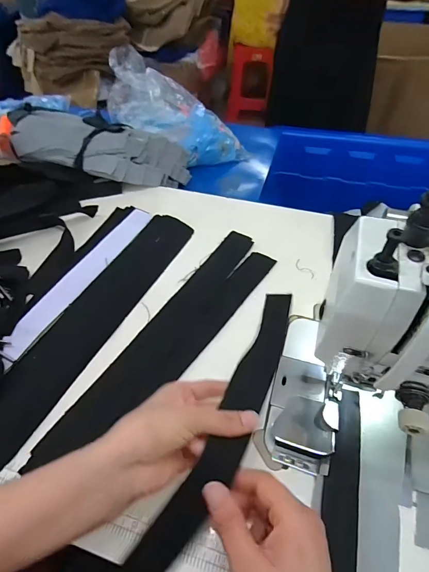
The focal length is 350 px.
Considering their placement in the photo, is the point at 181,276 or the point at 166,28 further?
the point at 166,28

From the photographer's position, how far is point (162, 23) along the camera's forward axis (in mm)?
1948

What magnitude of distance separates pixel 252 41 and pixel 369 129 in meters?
1.00

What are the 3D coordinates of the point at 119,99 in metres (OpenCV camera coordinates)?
(-0.231, -0.454, 0.841)

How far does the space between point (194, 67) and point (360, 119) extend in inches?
51.98

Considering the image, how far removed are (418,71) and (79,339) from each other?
1.65m

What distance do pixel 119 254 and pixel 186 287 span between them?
12.6 cm

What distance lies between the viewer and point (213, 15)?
2237 millimetres

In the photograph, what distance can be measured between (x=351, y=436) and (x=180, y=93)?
737 millimetres

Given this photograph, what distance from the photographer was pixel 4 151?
0.72m

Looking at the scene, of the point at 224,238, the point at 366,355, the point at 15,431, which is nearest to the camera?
the point at 366,355

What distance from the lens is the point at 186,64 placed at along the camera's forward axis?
80.91 inches

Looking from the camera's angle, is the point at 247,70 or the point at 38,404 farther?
the point at 247,70

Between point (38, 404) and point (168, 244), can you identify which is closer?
point (38, 404)

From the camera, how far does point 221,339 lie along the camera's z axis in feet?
1.42

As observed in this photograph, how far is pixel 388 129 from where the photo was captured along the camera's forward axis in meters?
1.55

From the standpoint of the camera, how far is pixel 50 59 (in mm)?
1725

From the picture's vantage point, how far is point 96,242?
55.0 centimetres

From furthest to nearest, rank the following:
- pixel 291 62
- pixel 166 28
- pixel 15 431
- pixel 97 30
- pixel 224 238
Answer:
pixel 166 28 → pixel 97 30 → pixel 291 62 → pixel 224 238 → pixel 15 431

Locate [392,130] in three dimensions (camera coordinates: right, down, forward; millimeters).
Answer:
(798, -699, 1551)

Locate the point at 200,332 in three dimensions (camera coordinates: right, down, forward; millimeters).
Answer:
(-18, 59, 441)

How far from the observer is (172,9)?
6.262 ft

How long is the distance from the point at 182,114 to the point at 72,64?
4.337 ft
